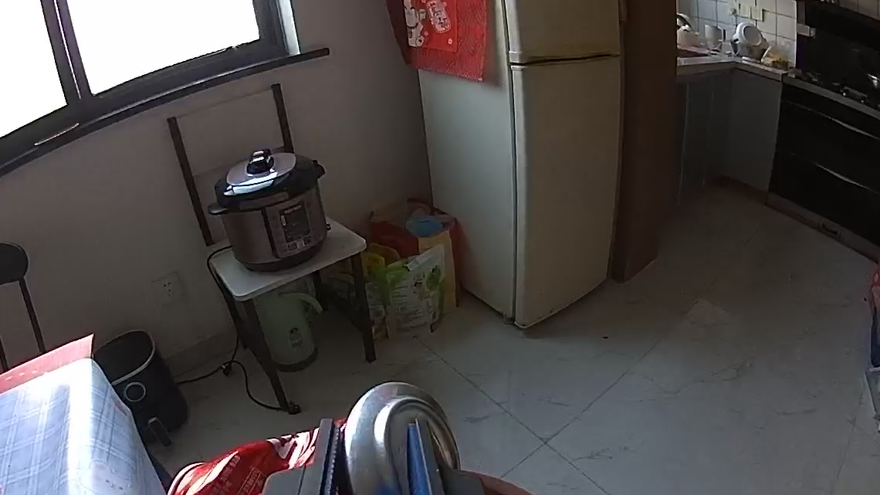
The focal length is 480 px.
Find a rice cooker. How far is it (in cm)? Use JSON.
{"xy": [270, 208], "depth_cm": 110.6}
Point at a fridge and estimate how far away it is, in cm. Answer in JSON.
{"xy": [523, 146], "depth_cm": 115.1}
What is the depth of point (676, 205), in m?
2.052
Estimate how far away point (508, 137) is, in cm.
118.2
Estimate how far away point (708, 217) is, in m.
1.966
